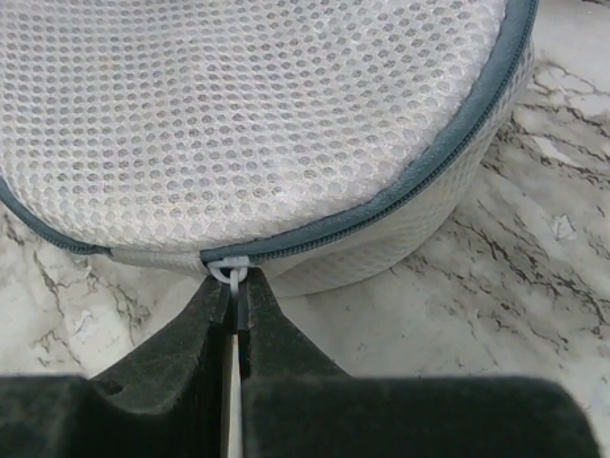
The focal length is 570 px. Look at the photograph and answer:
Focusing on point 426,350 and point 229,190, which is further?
point 426,350

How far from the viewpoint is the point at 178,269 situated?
14.4 centimetres

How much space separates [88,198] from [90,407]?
11.5cm

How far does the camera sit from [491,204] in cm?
23.6

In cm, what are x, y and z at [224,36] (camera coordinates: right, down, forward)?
(-2.4, -5.7, 16.4)

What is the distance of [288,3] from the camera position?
6.40 inches

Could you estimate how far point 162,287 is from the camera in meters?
0.26

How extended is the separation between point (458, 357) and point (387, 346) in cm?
2.5

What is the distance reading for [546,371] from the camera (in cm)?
20.0

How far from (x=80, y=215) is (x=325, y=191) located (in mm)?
62

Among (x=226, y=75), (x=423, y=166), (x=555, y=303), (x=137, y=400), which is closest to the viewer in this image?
(x=137, y=400)

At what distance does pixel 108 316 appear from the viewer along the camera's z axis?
0.26m

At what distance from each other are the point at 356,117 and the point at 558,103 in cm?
15.4

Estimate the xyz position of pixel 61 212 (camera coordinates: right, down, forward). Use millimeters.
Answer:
(-62, -4, 140)

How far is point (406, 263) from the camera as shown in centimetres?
23.2

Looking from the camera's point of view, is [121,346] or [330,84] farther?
[121,346]

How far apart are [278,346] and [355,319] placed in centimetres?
13.8

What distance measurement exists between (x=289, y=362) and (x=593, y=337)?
155mm

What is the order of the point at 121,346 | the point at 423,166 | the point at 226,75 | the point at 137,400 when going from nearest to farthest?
the point at 137,400 < the point at 423,166 < the point at 226,75 < the point at 121,346

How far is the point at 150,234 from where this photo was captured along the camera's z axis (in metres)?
0.14

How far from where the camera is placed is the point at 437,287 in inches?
8.86

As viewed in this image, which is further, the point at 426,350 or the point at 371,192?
the point at 426,350

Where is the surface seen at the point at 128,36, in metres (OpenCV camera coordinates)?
(-0.054, -0.059, 0.169)
